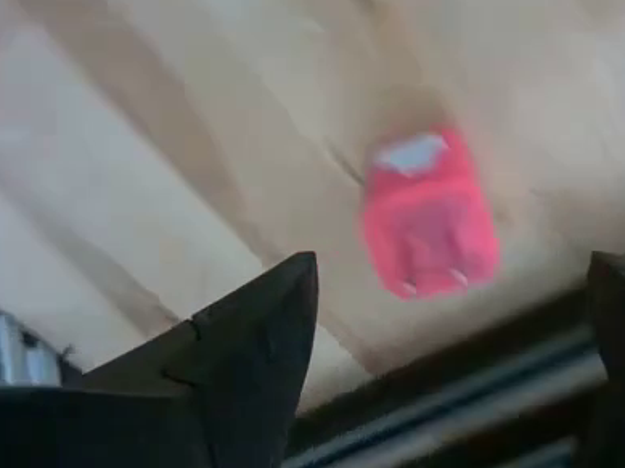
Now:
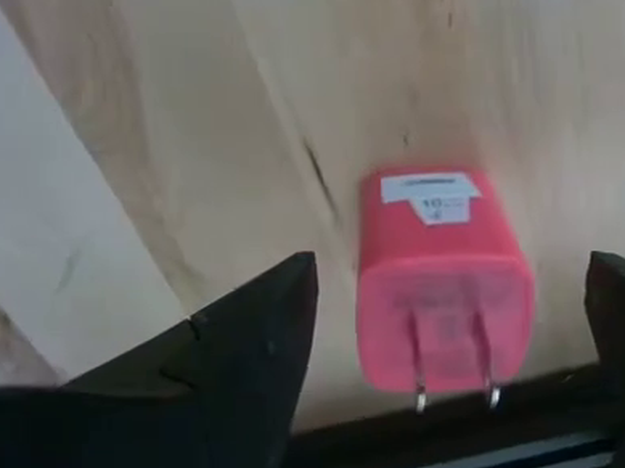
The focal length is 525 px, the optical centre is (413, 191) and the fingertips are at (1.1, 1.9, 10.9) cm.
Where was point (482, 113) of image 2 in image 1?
[441, 87]
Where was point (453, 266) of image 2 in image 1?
[419, 197]
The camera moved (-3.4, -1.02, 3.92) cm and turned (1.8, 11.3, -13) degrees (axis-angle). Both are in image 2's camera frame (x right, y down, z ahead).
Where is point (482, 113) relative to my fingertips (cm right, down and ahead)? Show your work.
In image 1: (441, 87)
Lens distortion: small
Without the rotation = (441, 87) rotated by (-1.8, -11.3, 13) degrees = (359, 101)
Shift in x = 359 - 482 = -123 px
Pixels from centre = 359 - 413 = -54 px
Depth = (focal length · move right - pixels from centre · move ahead) / shift = (525 · (-3.4) - (-54) · 3.92) / (-123) = (-1785 - (-211.68)) / (-123) = -1573.32 / (-123) = 12.8 cm
Right of the camera = (x - centre x) · depth / focal length = (482 - 413) · 12.8 / 525 = 1.7 cm
Down from the camera = (y - centre y) · depth / focal length = (113 - 191) · 12.8 / 525 = -1.9 cm
From the fingertips = (right, down, depth) - fingertips = (1.7, -1.9, 12.8) - (1.1, 1.9, 10.9) = (0.6, -3.8, 1.9) cm
Is that point where the fingertips would close? no
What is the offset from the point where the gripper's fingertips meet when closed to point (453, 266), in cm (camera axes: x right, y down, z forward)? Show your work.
In image 1: (419, 197)
Lens distortion: small
Without the rotation = (419, 197) rotated by (-1.8, -11.3, 13) degrees = (312, 203)
Shift in x = 312 - 453 = -141 px
Pixels from centre = 312 - 413 = -101 px
Depth = (focal length · move right - pixels from centre · move ahead) / shift = (525 · (-3.4) - (-101) · 3.92) / (-141) = (-1785 - (-395.92)) / (-141) = -1389.08 / (-141) = 9.9 cm
Right of the camera = (x - centre x) · depth / focal length = (453 - 413) · 9.9 / 525 = 0.8 cm
Down from the camera = (y - centre y) · depth / focal length = (266 - 191) · 9.9 / 525 = 1.4 cm
From the fingertips = (right, down, depth) - fingertips = (0.8, 1.4, 9.9) - (1.1, 1.9, 10.9) = (-0.3, -0.5, -1.0) cm
Is that point where the fingertips would close? yes
